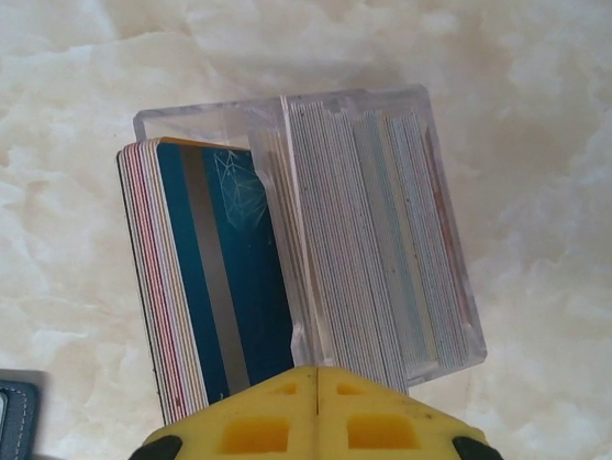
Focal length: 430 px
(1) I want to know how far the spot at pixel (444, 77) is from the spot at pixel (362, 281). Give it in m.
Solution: 0.127 m
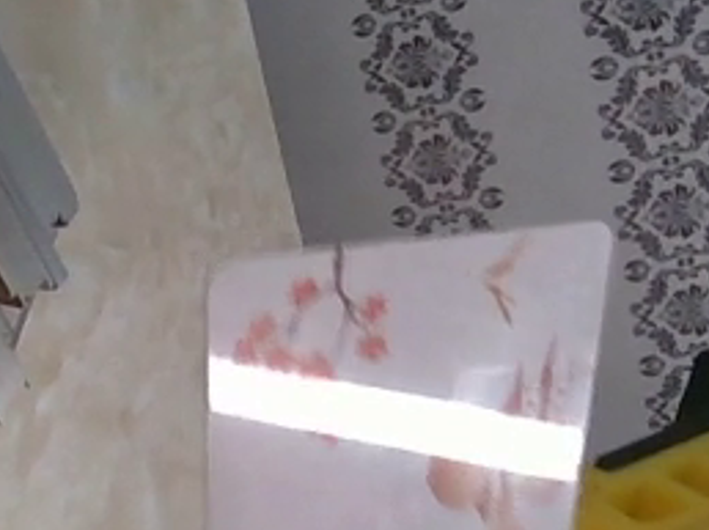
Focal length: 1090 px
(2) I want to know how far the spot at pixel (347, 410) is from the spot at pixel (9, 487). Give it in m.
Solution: 0.242 m
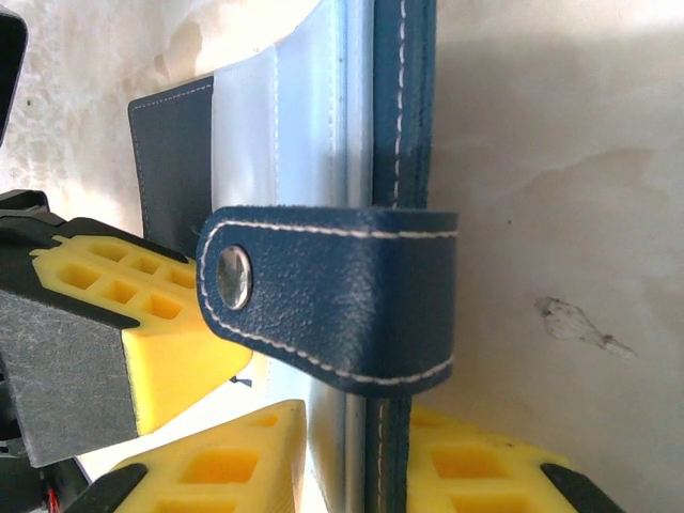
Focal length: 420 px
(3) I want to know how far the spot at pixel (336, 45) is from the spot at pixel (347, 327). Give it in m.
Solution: 0.042 m
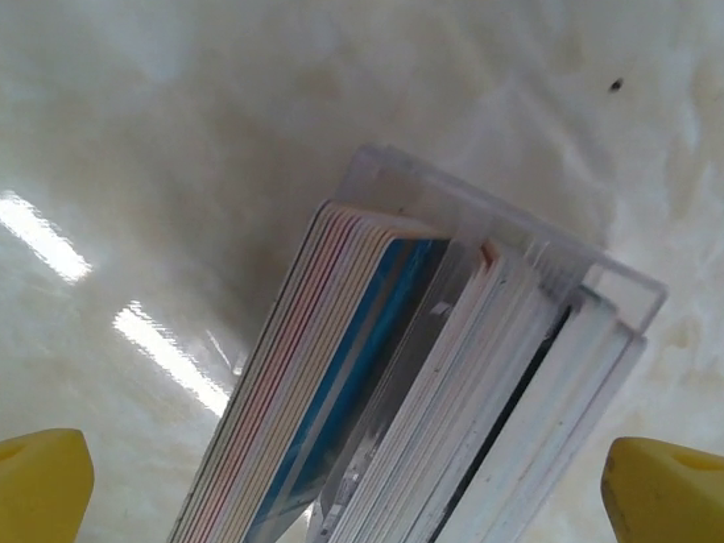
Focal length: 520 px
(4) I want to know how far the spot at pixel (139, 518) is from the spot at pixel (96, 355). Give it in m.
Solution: 0.066 m
